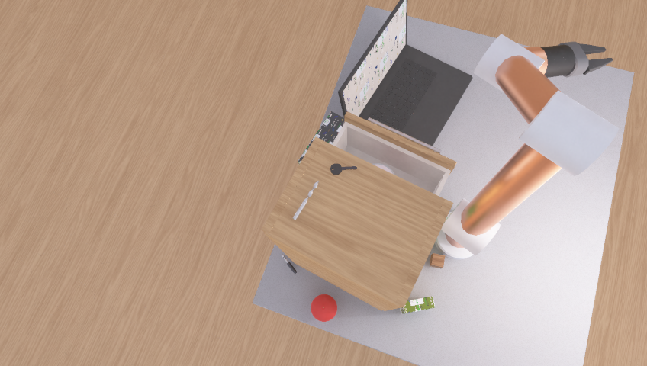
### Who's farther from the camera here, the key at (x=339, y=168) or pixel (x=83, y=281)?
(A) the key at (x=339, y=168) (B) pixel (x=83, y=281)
B

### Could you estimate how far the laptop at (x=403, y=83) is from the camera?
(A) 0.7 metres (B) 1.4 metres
B

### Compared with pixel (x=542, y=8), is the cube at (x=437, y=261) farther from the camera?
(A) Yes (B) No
B

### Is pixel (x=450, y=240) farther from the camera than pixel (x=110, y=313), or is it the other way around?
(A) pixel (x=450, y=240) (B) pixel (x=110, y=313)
B

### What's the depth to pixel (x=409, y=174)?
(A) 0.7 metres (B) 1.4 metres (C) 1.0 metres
C

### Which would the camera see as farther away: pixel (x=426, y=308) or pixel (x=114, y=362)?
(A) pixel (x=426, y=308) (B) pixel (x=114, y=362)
B

